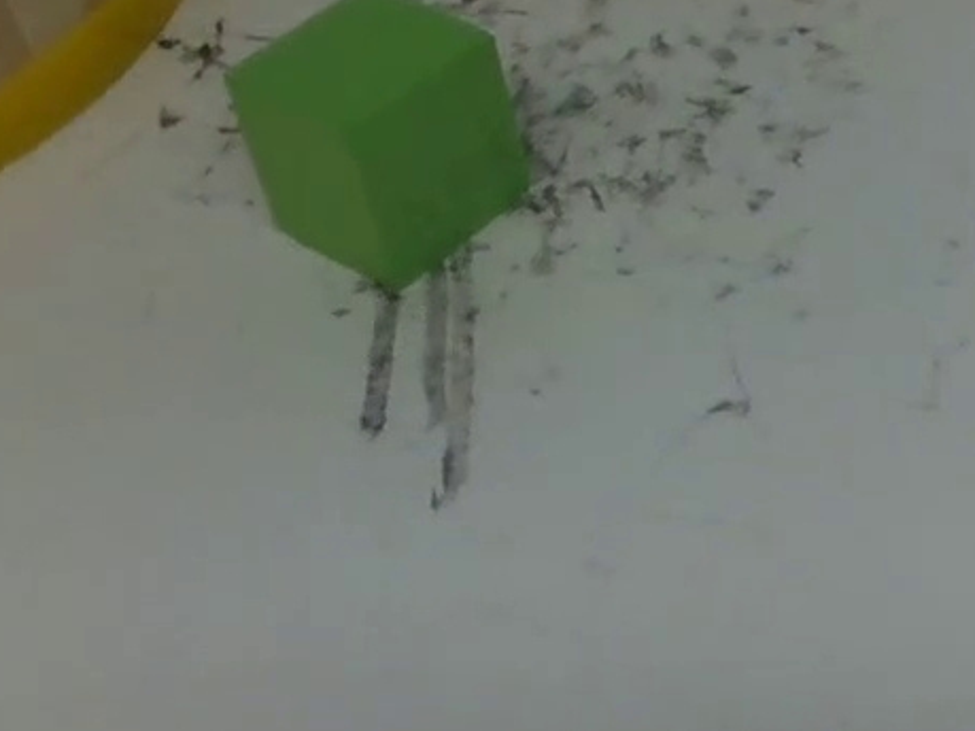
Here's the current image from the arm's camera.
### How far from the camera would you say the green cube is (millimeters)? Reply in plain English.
Roughly 315 mm from the viewpoint.

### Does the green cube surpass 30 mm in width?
Yes

